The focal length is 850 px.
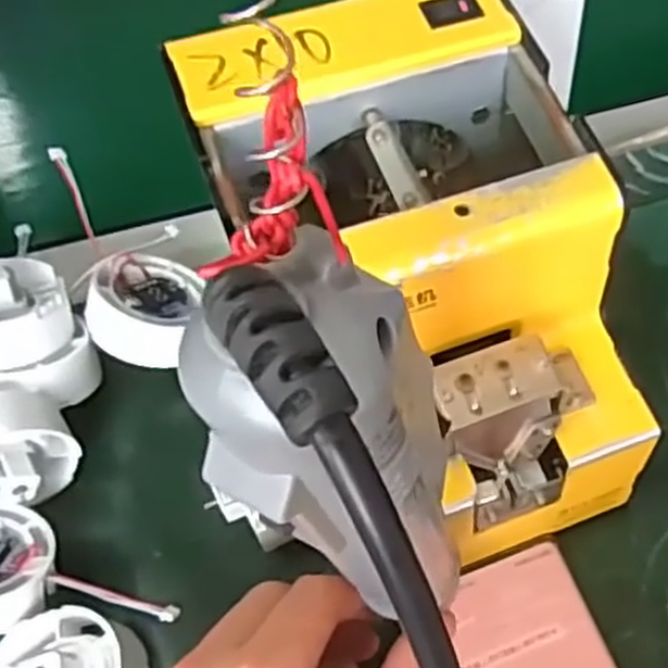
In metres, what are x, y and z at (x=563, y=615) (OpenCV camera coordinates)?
(0.095, 0.117, 0.330)

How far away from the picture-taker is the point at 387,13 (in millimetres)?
326

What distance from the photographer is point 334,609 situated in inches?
10.87

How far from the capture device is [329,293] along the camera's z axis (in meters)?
0.130

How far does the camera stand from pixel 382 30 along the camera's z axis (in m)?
0.324

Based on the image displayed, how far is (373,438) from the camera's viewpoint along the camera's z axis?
0.141 metres

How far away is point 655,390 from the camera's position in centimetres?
39.4

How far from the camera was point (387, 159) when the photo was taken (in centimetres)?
31.2

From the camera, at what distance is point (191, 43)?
32.6 cm

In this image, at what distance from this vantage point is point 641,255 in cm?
43.8

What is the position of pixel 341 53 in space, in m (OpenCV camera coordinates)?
(0.006, -0.097, 0.321)
